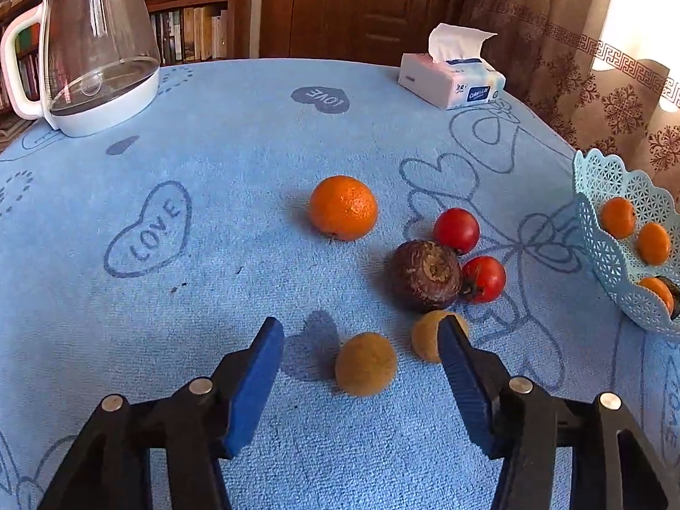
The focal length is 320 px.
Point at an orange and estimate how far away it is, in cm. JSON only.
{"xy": [344, 207], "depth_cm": 17.4}
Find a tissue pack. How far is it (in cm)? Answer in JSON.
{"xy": [450, 76], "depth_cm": 33.5}
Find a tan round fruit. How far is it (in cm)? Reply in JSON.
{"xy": [365, 363], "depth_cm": 12.5}
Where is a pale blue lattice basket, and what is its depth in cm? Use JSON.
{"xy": [599, 238], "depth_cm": 16.6}
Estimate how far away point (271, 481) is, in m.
0.099
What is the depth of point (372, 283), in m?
0.177
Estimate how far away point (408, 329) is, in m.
0.161
